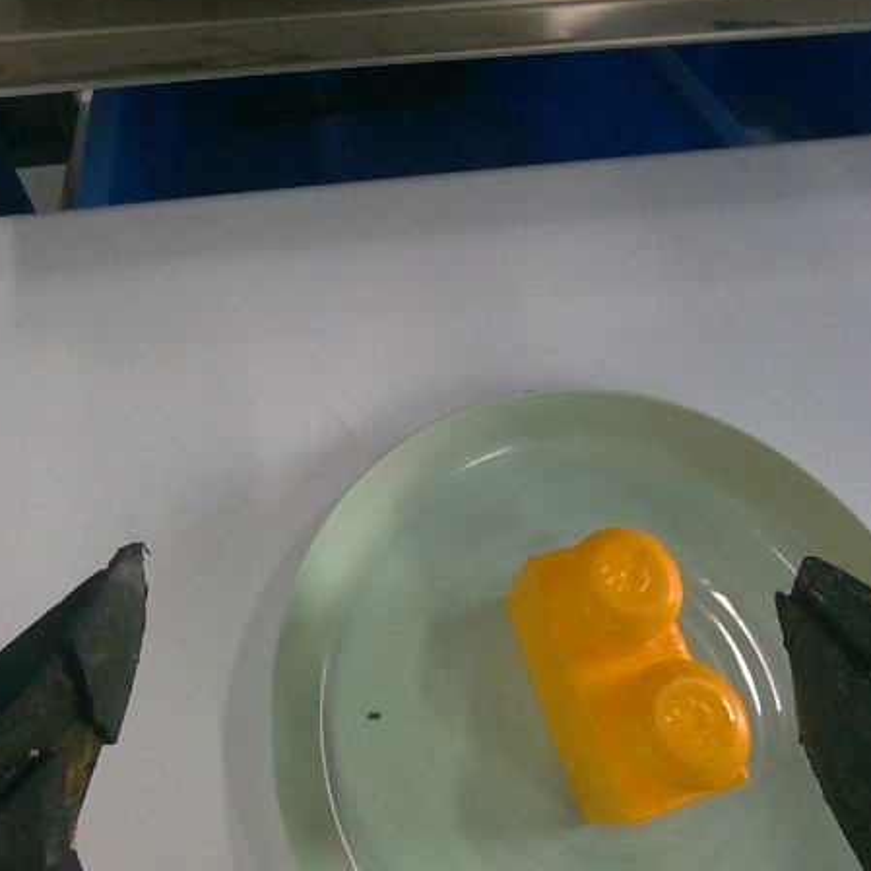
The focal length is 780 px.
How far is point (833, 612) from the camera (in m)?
0.088
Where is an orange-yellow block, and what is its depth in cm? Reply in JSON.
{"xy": [650, 734], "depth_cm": 16.1}
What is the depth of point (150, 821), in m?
0.196
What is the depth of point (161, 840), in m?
0.195
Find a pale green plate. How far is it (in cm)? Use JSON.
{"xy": [414, 755], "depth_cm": 20.2}
